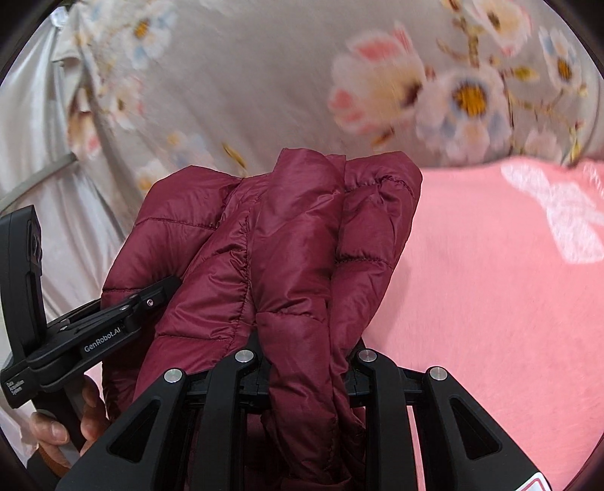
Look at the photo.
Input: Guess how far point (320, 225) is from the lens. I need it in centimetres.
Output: 9.5 cm.
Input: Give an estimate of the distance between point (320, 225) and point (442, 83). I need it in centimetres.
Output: 38.2 cm.
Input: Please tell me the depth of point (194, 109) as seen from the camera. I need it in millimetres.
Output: 355 mm.
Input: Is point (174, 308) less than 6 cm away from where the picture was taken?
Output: No.
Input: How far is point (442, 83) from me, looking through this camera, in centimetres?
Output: 25.5 cm.
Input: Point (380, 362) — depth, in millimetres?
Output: 74 mm.
